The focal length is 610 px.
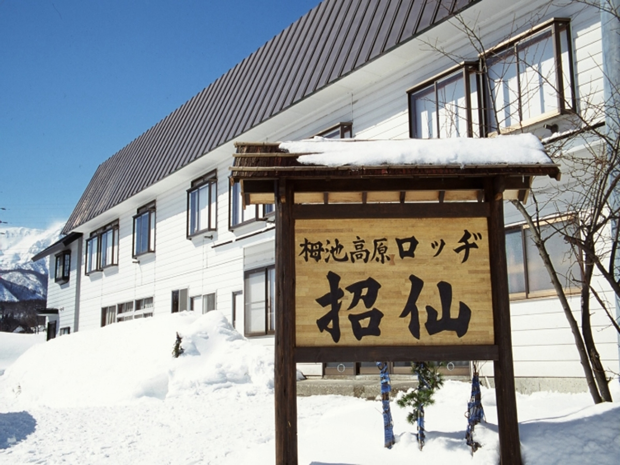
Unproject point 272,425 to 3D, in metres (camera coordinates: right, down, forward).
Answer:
(-0.54, 2.80, 8.80)

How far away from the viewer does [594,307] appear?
343 inches

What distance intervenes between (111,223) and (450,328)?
74.4 feet

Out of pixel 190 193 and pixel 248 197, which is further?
pixel 190 193

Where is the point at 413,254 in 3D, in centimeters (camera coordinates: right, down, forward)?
(98, 21, 580)

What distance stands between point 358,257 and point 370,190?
2.13 feet

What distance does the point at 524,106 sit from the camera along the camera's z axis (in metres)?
9.82

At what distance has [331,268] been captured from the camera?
5.78 metres

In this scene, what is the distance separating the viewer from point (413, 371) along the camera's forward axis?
6.41 metres

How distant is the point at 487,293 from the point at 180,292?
15747 millimetres

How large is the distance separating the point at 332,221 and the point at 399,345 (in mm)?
1322

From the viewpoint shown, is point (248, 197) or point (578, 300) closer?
point (248, 197)

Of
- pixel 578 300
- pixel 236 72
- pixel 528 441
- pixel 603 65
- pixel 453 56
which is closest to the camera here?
pixel 528 441

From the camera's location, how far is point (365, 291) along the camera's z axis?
5.74 metres

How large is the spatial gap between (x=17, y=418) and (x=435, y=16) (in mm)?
10481

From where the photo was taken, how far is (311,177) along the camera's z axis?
551 centimetres

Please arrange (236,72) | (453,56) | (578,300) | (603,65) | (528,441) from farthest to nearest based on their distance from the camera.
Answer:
(236,72) → (453,56) → (578,300) → (603,65) → (528,441)

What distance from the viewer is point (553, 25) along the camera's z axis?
918 centimetres

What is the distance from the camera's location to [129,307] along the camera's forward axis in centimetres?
2389

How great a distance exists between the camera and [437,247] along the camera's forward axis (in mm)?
5816

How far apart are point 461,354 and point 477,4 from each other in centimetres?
650

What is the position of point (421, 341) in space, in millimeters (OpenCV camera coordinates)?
(1031, 1007, 5625)

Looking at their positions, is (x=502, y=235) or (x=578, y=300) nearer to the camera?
(x=502, y=235)
